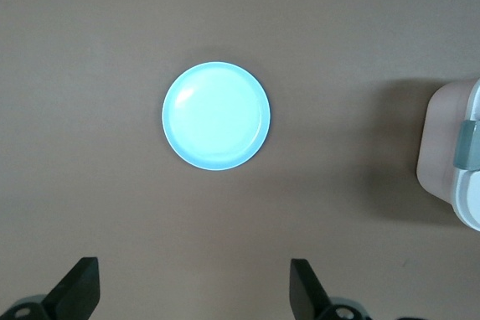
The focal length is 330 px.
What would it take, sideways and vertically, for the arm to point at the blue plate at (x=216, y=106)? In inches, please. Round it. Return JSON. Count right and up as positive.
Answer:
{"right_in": 1, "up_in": 4}
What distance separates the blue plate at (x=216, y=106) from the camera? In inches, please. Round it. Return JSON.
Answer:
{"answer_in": 23}
